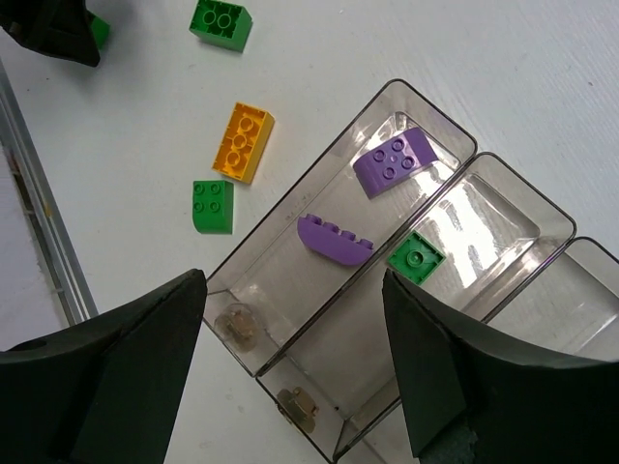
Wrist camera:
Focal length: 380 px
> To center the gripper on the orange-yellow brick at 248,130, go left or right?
Left, no doubt.
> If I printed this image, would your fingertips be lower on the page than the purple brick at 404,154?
Yes.
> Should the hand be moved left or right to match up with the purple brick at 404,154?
From what I can see, right.
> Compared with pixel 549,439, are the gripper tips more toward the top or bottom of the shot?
The gripper tips are closer to the top edge than pixel 549,439.
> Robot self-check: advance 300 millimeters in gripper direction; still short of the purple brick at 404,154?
no
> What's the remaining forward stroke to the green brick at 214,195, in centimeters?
About 16.0 centimeters, forward only.
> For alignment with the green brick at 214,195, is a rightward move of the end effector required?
no
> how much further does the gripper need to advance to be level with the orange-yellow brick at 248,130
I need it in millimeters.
That'd be 198 millimeters.
